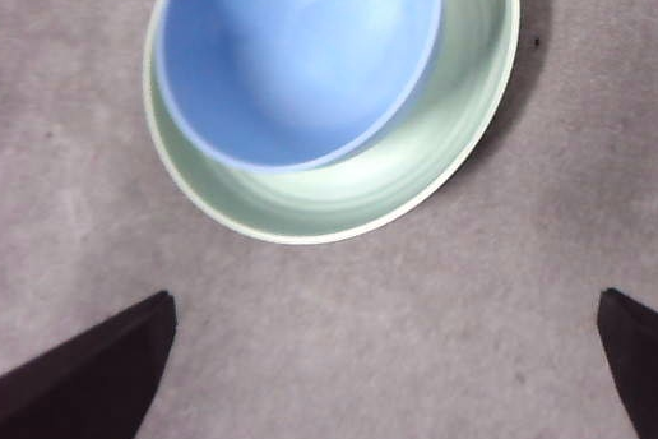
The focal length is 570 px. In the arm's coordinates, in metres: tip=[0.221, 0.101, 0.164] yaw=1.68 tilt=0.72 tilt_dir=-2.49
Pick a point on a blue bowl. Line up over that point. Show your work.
Blue bowl: pixel (299, 17)
Going straight down, the gripper lands at: (518, 308)
Offset right in the image ≈ -0.108 m
Offset up in the image ≈ 0.152 m
Image right, in the arm's axes = (cos(yaw), sin(yaw)) = (cos(1.68), sin(1.68)) = (-0.109, 0.994)
Image up, in the arm's axes = (-sin(yaw), cos(yaw)) = (-0.994, -0.109)
Move = offset right × image right + offset up × image up = -0.108 × (-0.109, 0.994) + 0.152 × (-0.994, -0.109) = (-0.139, -0.124) m
Target = tip + move = (0.221, 0.101) + (-0.139, -0.124) = (0.082, -0.023) m
Distance to move = √((-0.139)² + (-0.124)²) = 0.186 m
Lined up before moving (within 0.02 m)? 0.186 ≥ 0.02, so no
